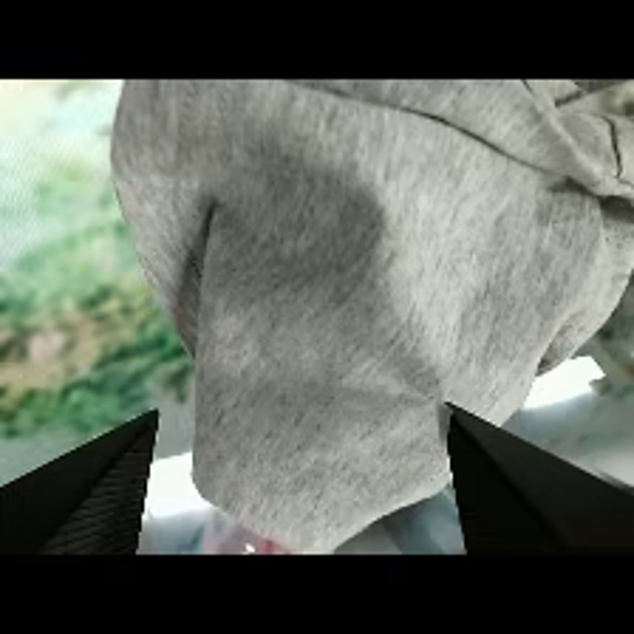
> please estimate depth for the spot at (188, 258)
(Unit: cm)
The camera sees the spot at (188, 258) at a depth of 18.7 centimetres.
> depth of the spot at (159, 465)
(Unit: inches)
Along the camera's viewing axis, the spot at (159, 465) is 8.9 inches out.
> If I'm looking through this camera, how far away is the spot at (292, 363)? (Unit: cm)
The range from the camera to the spot at (292, 363) is 17.2 centimetres.
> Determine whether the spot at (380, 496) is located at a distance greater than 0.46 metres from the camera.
nope
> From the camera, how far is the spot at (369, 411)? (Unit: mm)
The depth of the spot at (369, 411) is 174 millimetres.
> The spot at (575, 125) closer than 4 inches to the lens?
nope
